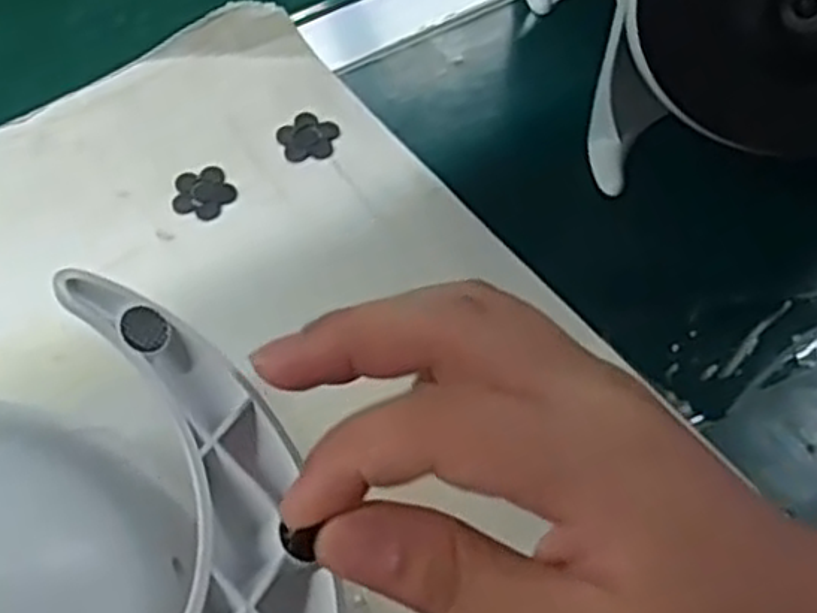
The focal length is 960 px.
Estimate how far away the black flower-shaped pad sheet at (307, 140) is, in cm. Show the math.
Edge pixels: (275, 135), (340, 135)
Real span ≈ 2.8 cm
Span in pixels = 340 - 275 = 65 px
Depth = focal length · real span / span in pixels = 960 · 2.8 / 65 = 41.4 cm
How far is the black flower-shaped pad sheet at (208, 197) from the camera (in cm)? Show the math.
Edge pixels: (175, 196), (237, 195)
Real span ≈ 2.6 cm
Span in pixels = √((237 - 175)² + (196 - 195)²) = 62 px
Depth = focal length · real span / span in pixels = 960 · 2.6 / 62 = 40.3 cm
